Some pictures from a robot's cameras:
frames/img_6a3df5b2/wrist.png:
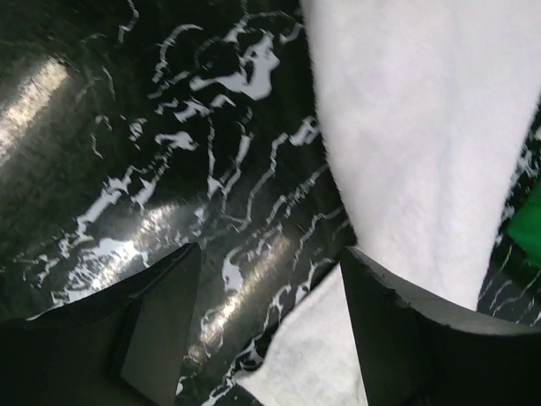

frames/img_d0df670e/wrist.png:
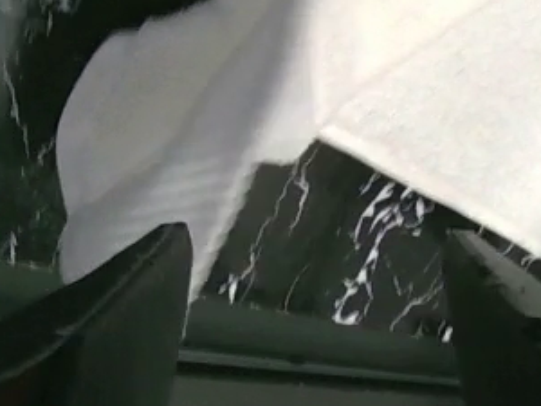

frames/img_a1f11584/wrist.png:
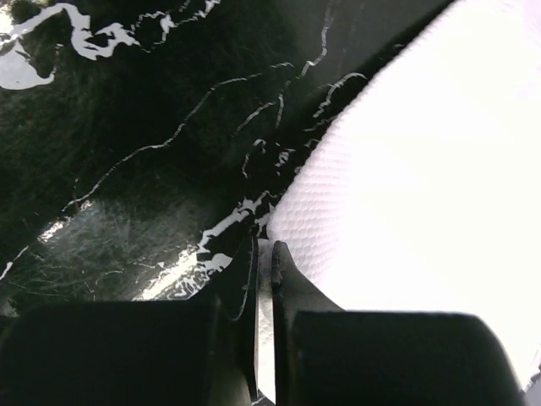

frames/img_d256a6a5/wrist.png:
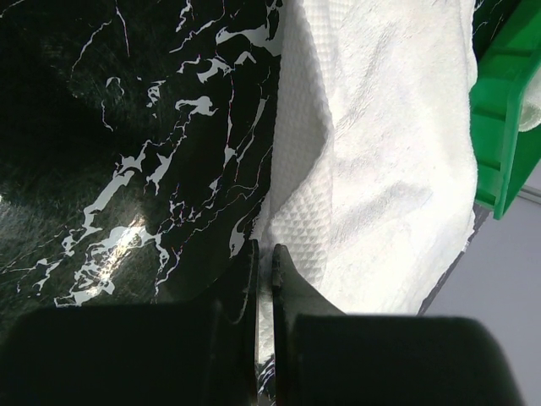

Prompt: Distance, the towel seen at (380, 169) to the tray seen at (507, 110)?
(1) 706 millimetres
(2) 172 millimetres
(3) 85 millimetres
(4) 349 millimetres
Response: (2)

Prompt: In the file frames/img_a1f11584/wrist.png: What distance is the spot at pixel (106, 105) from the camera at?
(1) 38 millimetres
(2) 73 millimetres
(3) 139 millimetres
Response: (3)

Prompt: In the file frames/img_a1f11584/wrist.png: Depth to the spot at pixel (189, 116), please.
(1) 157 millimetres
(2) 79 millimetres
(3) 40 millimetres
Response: (1)

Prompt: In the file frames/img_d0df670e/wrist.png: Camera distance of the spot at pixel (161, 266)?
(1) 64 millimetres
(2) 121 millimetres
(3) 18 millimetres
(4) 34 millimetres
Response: (2)

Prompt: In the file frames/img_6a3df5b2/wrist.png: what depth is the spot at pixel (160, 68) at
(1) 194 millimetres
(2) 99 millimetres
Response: (1)

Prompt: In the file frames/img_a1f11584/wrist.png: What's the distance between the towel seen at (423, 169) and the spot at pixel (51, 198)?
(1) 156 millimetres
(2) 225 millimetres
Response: (2)

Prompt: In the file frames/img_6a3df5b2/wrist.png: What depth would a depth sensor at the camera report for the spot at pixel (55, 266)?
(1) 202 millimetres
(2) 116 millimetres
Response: (1)

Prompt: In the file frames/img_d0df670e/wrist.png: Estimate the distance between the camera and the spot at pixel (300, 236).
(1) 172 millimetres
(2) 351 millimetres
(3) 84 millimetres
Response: (2)

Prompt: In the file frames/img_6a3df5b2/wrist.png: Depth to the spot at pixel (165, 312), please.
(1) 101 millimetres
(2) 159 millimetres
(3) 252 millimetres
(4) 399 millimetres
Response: (1)

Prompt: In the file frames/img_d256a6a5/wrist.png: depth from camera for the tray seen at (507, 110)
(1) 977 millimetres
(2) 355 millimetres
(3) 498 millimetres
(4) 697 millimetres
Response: (2)

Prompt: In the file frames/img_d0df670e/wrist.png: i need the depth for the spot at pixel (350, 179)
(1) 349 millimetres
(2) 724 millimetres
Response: (1)

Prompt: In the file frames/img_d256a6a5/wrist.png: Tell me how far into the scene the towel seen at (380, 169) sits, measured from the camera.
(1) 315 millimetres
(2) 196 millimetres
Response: (1)

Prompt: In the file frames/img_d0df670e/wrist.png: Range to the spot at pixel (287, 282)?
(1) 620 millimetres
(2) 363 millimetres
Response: (2)

